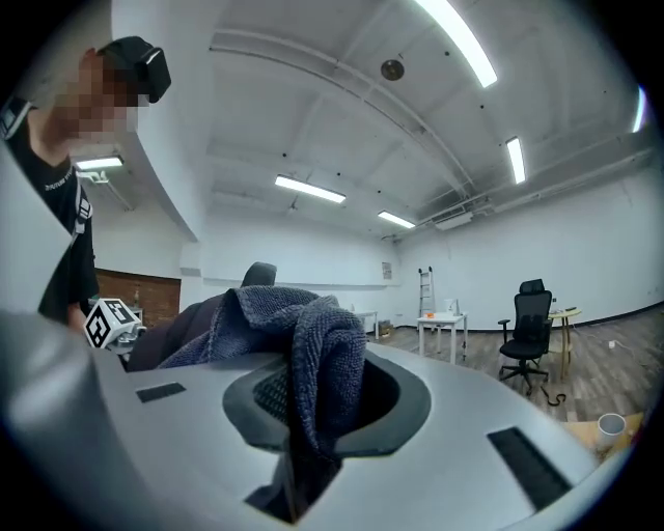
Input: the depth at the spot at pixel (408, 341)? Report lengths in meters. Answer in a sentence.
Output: The spot at pixel (408, 341) sits 3.31 meters from the camera.
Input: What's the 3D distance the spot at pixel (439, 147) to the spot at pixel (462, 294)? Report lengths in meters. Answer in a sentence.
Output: In the real scene, the spot at pixel (439, 147) and the spot at pixel (462, 294) are separated by 3.40 meters, point to point.
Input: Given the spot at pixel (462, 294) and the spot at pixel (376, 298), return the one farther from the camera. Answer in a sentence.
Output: Of the spot at pixel (462, 294) and the spot at pixel (376, 298), the one farther from the camera is the spot at pixel (376, 298).
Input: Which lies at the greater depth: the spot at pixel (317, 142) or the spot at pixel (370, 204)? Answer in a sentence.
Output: Out of the spot at pixel (317, 142) and the spot at pixel (370, 204), the one further from the camera is the spot at pixel (370, 204).
